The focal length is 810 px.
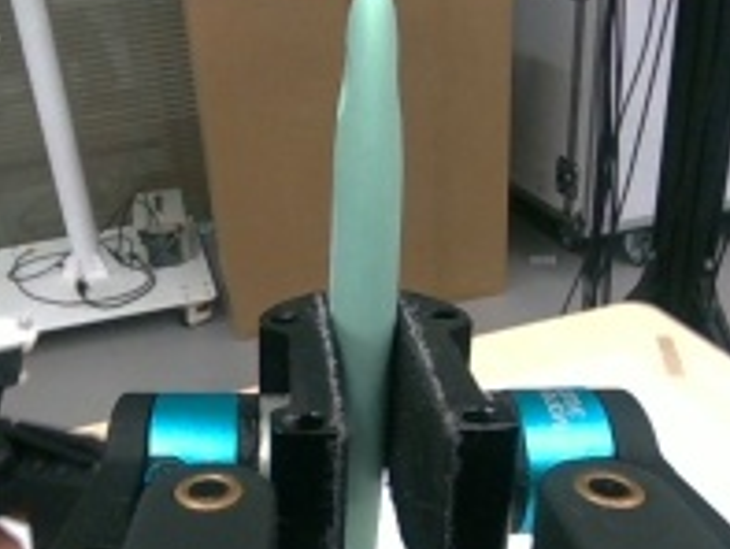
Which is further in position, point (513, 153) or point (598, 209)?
point (513, 153)

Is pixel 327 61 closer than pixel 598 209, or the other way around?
pixel 598 209

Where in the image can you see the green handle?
[365, 127]

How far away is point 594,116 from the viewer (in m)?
2.145

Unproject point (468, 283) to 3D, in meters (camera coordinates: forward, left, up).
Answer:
(2.199, -0.269, -0.028)

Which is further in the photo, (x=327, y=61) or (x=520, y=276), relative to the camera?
(x=520, y=276)

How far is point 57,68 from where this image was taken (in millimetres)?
2044

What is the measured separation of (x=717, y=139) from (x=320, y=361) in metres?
1.434

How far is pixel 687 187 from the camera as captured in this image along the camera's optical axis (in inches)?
55.89

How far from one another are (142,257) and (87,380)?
0.535 meters

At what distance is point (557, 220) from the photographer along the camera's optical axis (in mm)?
2409

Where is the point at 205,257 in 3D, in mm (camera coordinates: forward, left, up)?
(2357, 475, 49)

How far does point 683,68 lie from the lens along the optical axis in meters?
1.371

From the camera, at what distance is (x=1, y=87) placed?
2304mm

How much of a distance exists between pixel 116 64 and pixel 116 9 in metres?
0.153

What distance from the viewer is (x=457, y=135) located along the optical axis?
79.56 inches

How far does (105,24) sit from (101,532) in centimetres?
244.6

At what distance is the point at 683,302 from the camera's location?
1.498 meters
